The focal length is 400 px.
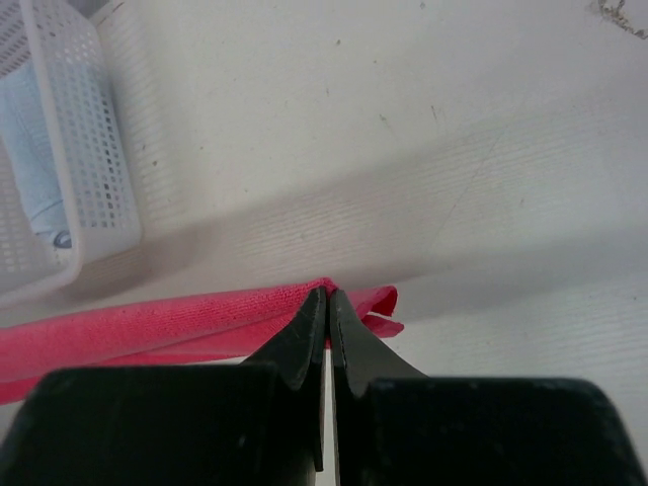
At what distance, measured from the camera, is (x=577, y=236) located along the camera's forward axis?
0.921 feet

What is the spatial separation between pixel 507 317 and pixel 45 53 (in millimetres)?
476

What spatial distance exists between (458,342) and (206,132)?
0.322 m

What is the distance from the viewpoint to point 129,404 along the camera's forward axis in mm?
32

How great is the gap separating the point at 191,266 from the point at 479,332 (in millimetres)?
302

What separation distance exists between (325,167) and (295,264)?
0.096m

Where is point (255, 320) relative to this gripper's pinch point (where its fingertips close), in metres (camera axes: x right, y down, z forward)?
(-0.034, 0.015, 0.035)

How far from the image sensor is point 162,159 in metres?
0.447

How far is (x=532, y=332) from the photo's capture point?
0.298 metres

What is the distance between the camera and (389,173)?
0.336 m

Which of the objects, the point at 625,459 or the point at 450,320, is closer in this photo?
the point at 625,459

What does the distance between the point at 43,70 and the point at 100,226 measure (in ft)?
0.492

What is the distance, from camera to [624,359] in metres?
0.274

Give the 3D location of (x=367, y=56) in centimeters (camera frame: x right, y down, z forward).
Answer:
(3.0, -16.4, 33.7)

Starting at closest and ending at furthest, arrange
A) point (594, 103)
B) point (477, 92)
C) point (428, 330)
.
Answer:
point (594, 103) < point (477, 92) < point (428, 330)

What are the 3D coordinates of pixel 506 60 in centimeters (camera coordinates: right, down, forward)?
(12.9, -14.0, 29.2)

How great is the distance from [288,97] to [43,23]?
250 millimetres

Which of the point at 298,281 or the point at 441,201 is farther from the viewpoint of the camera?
the point at 298,281

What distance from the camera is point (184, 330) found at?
19.9cm

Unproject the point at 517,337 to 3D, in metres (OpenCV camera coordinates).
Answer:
(0.142, 0.067, 0.303)

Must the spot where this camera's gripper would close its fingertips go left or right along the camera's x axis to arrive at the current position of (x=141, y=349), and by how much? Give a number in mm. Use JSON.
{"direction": "left", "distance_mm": 103}

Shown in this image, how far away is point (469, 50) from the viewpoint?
30.2 centimetres

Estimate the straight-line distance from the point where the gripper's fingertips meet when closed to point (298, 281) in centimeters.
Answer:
23.5

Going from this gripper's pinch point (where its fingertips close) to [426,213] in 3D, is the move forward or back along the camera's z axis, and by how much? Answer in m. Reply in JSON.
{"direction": "forward", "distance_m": 0.176}

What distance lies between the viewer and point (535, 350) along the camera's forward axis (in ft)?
0.978

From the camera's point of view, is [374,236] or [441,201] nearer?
[441,201]

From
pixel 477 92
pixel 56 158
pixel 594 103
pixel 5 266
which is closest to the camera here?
pixel 594 103
